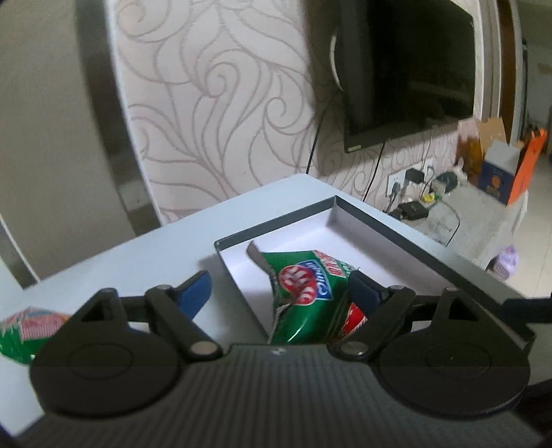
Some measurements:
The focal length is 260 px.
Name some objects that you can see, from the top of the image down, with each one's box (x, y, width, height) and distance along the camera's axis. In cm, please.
- black flat-screen television: [332, 0, 143, 152], 57.1 cm
- white wall socket: [386, 157, 48, 39], 88.5 cm
- black power adapter: [405, 168, 20, 16], 88.0 cm
- white box with black rim: [215, 196, 282, 139], 34.0 cm
- black power adapter: [398, 200, 31, 20], 92.3 cm

